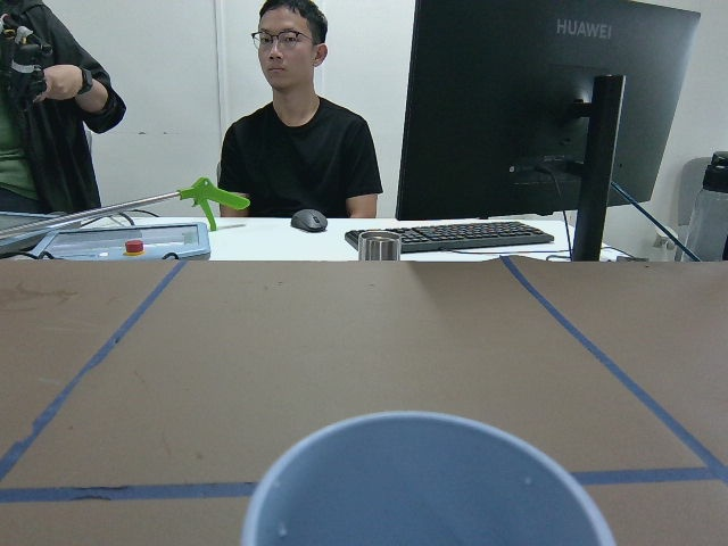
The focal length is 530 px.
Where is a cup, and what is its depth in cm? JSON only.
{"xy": [378, 245], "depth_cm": 69.1}
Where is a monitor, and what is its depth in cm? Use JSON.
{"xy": [504, 71], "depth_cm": 70.6}
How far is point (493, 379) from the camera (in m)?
0.39
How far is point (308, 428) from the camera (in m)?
0.33
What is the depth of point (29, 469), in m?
0.28
